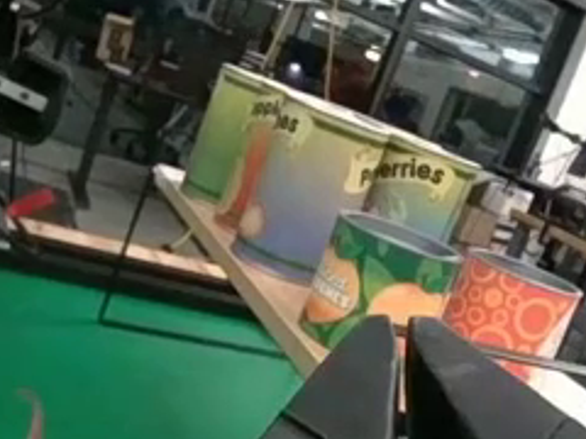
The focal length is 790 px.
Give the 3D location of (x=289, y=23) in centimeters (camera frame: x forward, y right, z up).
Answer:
(474.6, -1.5, 117.0)

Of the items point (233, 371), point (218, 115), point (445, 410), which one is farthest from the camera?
point (233, 371)

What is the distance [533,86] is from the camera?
5199mm

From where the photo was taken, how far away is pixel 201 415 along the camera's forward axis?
57.7 centimetres

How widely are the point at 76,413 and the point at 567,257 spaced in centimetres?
415.8

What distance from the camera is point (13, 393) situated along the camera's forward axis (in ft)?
1.685

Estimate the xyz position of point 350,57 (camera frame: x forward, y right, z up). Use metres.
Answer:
(4.859, 0.357, 0.993)

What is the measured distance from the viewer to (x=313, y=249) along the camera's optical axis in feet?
1.469

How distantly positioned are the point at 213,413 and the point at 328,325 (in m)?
0.263

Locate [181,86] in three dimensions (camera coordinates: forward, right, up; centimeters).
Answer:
(451.2, -61.7, 74.7)

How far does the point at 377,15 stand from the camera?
4828mm

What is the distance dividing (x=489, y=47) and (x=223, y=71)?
15.728ft

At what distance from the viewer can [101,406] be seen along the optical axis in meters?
0.536

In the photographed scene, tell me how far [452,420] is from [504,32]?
5.314m

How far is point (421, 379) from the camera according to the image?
0.089m

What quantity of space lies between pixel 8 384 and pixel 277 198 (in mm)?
224

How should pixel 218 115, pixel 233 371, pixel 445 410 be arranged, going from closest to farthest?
pixel 445 410
pixel 218 115
pixel 233 371

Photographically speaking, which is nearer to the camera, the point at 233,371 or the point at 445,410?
the point at 445,410

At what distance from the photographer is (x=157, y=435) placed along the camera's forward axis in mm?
526

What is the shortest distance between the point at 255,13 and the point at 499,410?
15.633 feet

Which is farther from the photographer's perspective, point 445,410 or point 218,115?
point 218,115

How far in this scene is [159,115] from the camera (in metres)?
4.722
